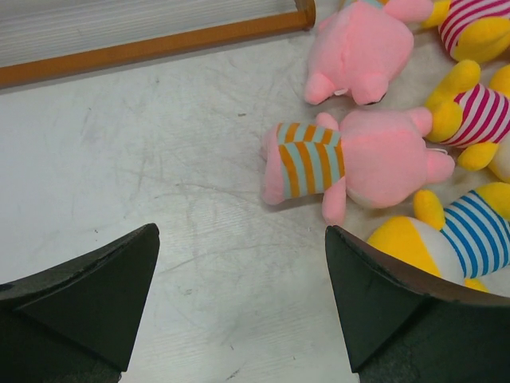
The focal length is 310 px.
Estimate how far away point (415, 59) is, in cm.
42.3
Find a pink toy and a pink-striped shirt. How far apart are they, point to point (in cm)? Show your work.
Pink toy: at (372, 159), depth ≈ 31.4 cm
Pink-striped shirt: at (486, 119), depth ≈ 33.5 cm
Offset across the image ≈ 14.0 cm
Depth offset = 33.5 − 31.4 = 2.1 cm
Distance = √(offset across the image² + depth offset²) = √(14.0² + 2.1²) = 14.2 cm
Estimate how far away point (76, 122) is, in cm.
40.6
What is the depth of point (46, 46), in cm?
42.3
